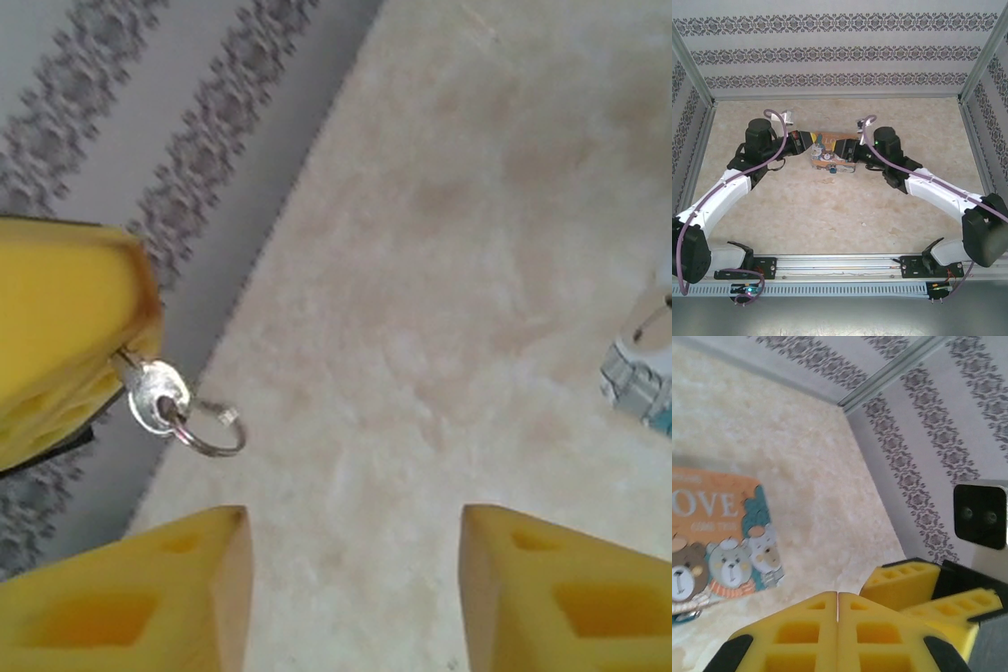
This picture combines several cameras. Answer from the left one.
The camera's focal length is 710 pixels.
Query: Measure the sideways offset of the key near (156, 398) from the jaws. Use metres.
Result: left by 0.04 metres
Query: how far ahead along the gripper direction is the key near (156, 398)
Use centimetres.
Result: 4 centimetres
